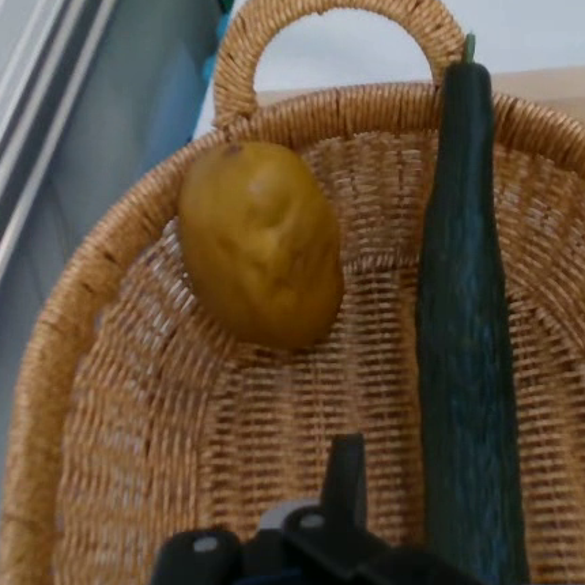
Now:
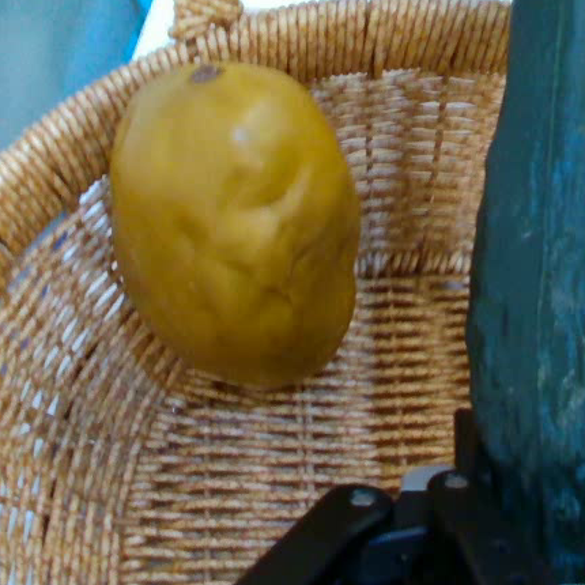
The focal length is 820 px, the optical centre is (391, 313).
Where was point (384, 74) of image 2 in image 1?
[355, 136]
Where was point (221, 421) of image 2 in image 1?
[260, 375]
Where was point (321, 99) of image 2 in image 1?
[314, 156]
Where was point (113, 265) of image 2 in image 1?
[184, 275]
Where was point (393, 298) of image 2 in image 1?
[376, 286]
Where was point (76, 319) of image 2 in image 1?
[162, 311]
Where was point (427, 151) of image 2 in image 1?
[394, 184]
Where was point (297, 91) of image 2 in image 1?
[290, 156]
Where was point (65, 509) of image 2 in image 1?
[160, 436]
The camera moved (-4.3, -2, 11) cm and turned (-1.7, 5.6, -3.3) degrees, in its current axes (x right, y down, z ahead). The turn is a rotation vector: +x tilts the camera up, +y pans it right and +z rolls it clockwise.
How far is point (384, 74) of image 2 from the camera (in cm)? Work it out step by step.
Match in image 1: (355, 136)
Lens distortion: small
Corrected for the turn = (355, 136) rotated by (1.7, -5.6, 3.3) degrees = (285, 105)
Parallax in x = 285 - 384 = -99 px
Pixels from centre = 285 - 391 = -106 px
Depth = (focal length × move right - pixels from centre × move ahead) / parallax = (820 × (-4.3) - (-106) × 11) / (-99) = (-3526 - (-1166)) / (-99) = -2360 / (-99) = 23.8 cm
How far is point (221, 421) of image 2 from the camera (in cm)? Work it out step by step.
Match in image 1: (260, 375)
Lens distortion: small
Corrected for the turn = (260, 375) rotated by (1.7, -5.6, 3.3) degrees = (174, 341)
Parallax in y = 341 - 421 = -80 px
Pixels from centre = 341 - 313 = 28 px
Depth = (focal length × move down - pixels from centre × move ahead) / parallax = (820 × (-2) - 28 × 11) / (-80) = (-1640 - 308) / (-80) = -1948 / (-80) = 24.4 cm
